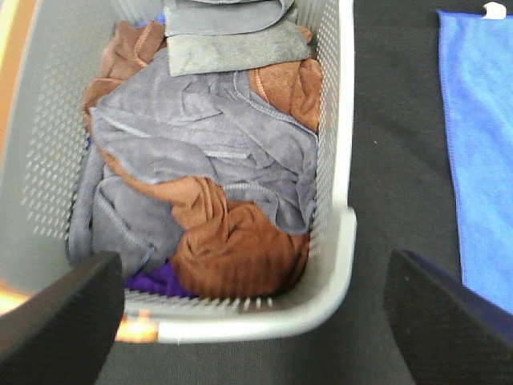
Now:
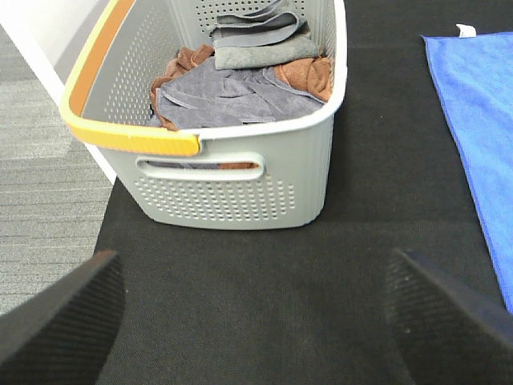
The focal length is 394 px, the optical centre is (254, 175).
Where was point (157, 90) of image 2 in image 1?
[93, 110]
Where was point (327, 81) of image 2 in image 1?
[316, 100]
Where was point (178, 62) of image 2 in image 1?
[117, 51]
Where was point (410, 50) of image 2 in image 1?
[421, 33]
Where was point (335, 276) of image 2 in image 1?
[309, 355]
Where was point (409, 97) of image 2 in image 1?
[411, 112]
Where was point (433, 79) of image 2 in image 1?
[441, 86]
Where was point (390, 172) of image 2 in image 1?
[378, 222]
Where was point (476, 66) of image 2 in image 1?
[495, 69]
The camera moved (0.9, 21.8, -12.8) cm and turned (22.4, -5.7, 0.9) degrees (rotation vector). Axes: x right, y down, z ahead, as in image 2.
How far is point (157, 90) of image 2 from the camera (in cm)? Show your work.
In image 1: (93, 110)
Lens distortion: small
Corrected for the turn = (93, 110) rotated by (-22.4, 5.7, -0.9) degrees = (136, 268)
Disparity in y = 268 - 90 = 178 px
Pixels from centre = 268 - 175 = 93 px
Depth = (focal length · move down - pixels from centre · move ahead) / disparity = (394 · 21.8 - 93 · (-12.8)) / 178 = (8589.2 - (-1190.4)) / 178 = 9779.6 / 178 = 54.9 cm
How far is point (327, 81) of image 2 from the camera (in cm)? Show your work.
In image 1: (316, 100)
Lens distortion: small
Corrected for the turn = (316, 100) rotated by (-22.4, 5.7, -0.9) degrees = (358, 255)
Disparity in y = 255 - 81 = 174 px
Pixels from centre = 255 - 175 = 80 px
Depth = (focal length · move down - pixels from centre · move ahead) / disparity = (394 · 21.8 - 80 · (-12.8)) / 174 = (8589.2 - (-1024)) / 174 = 9613.2 / 174 = 55.2 cm
